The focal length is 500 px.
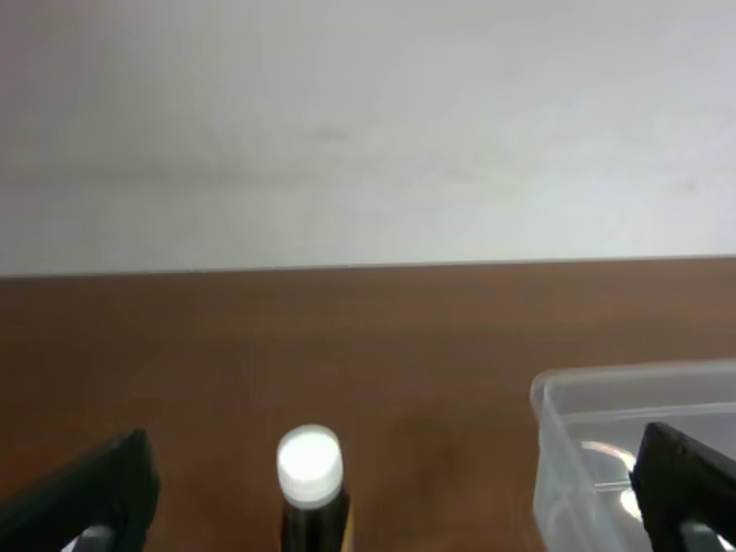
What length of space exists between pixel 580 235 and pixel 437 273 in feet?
0.648

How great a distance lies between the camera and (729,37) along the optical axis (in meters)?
0.531

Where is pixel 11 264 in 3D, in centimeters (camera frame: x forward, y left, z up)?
(65.5, 45.0, 1.5)

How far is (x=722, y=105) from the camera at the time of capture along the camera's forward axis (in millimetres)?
564

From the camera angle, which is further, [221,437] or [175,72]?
[175,72]

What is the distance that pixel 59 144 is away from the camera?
1.923 ft

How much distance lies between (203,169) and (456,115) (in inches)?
11.93

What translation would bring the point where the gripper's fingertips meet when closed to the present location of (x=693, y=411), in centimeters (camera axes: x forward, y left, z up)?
(20.4, -20.1, -5.2)

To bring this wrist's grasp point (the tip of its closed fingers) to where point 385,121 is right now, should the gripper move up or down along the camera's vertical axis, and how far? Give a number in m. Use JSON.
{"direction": "up", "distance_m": 0.212}

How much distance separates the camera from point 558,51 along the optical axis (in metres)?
0.540

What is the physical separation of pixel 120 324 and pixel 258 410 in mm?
224

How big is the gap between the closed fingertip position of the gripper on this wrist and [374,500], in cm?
26.9

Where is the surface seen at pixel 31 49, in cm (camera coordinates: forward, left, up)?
(54.3, 35.3, 23.8)

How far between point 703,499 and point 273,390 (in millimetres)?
401

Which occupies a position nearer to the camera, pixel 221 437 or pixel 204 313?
pixel 221 437

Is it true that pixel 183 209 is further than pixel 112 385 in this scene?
Yes

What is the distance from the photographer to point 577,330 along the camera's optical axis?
50.8 cm

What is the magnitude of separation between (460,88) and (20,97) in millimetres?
484

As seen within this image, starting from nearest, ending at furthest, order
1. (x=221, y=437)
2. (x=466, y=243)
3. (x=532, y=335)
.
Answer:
(x=221, y=437) < (x=532, y=335) < (x=466, y=243)

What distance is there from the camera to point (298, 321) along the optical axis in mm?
543

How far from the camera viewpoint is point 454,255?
0.650m

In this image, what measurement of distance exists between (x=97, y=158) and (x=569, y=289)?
57.5cm

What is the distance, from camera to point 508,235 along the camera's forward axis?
63.8 cm

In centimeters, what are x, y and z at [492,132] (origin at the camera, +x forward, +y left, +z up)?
(58.0, -14.8, 16.9)

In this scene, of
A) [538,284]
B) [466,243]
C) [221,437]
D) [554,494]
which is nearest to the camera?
[554,494]

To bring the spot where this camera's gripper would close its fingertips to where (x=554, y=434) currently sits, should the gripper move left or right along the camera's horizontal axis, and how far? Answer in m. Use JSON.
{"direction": "right", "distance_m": 0.094}

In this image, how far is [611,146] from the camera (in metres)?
0.587
